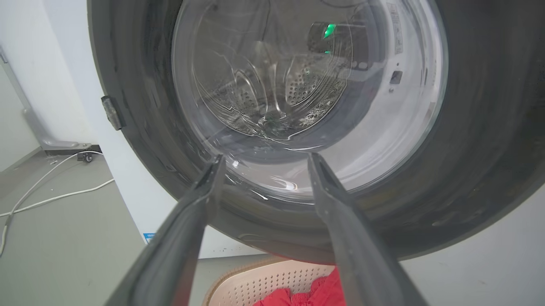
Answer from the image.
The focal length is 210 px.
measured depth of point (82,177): 86 cm
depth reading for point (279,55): 35 cm
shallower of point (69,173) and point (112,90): point (112,90)
